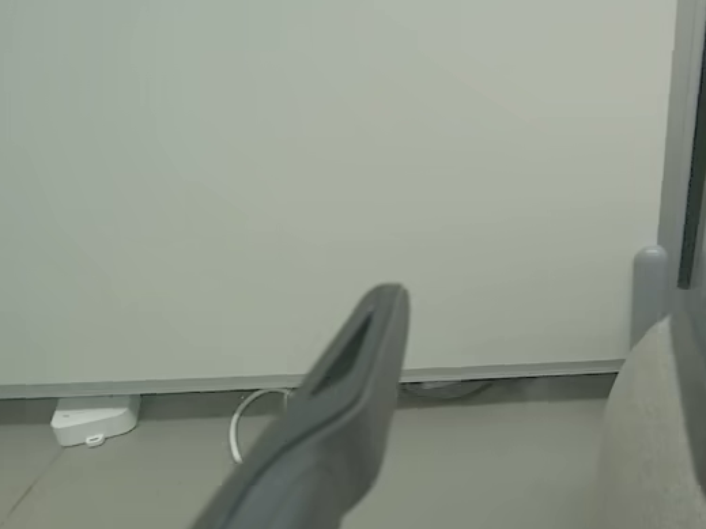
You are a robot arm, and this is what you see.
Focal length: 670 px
what depth is the point at [240, 494] at
Give it in metres. Answer in JSON.
=> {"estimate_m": 0.078}
Can you tell how much farther the camera is from the point at [469, 449] than from the point at [255, 78]? Give it in metres. Answer in JSON.
=> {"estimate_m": 0.117}
Give the depth of the point at [0, 104] relative to the camera. Give it in metres. Answer in JSON.
=> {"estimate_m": 0.770}
is the point at [159, 407] behind the point at [595, 165] depth-wise
Answer in JSON.
=> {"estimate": true}
How far back from the lens is the point at [584, 302]? Give it in metres. Answer in JSON.
=> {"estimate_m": 0.756}
How far does the point at [255, 78] sit from the point at [0, 104]? Give it in metres. Answer in JSON.
=> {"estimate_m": 0.257}
If you measured straight from the point at [240, 494] to the point at [595, 165] with a ruler, what would you get? Give it in metres. Answer in JSON.
=> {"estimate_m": 0.664}
how far the point at [469, 449] from the point at [584, 302]
Give it in metres. Answer in JSON.
=> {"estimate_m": 0.234}
